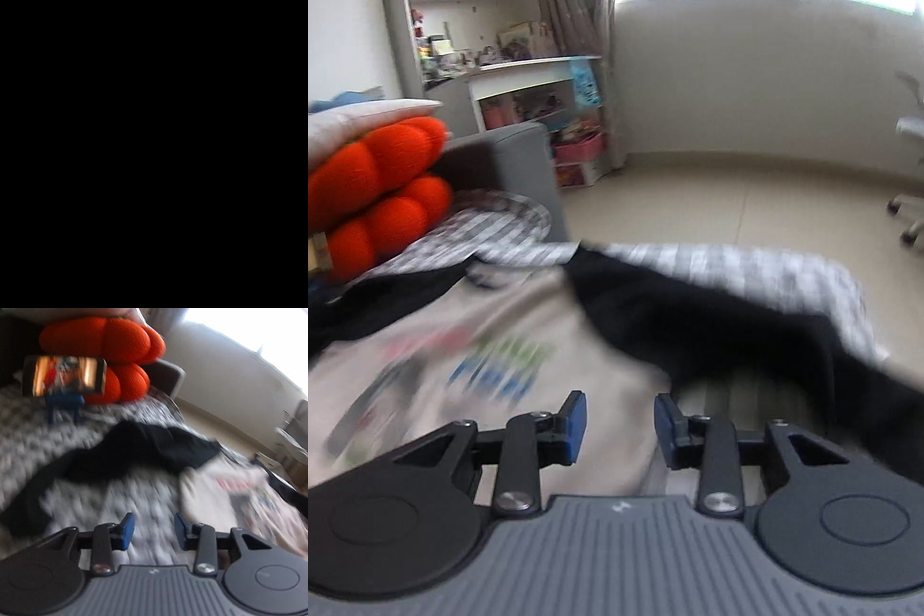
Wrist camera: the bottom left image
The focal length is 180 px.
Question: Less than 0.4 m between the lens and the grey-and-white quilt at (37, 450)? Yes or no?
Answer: yes

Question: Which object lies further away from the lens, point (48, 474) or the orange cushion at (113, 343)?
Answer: the orange cushion at (113, 343)

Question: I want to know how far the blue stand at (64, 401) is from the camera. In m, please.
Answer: 0.271 m

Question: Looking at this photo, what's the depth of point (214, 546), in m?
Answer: 0.076 m

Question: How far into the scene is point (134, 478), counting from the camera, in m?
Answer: 0.242 m

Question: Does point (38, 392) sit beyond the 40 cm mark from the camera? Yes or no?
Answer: no

